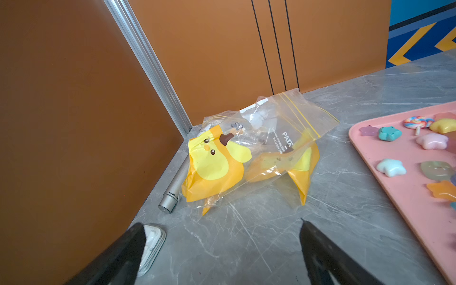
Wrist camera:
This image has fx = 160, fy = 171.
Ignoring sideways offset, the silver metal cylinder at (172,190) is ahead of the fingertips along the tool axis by 16.2 cm.
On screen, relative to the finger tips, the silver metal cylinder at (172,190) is higher.
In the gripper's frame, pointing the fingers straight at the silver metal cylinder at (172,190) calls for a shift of 9.3 cm left and 12.3 cm down.
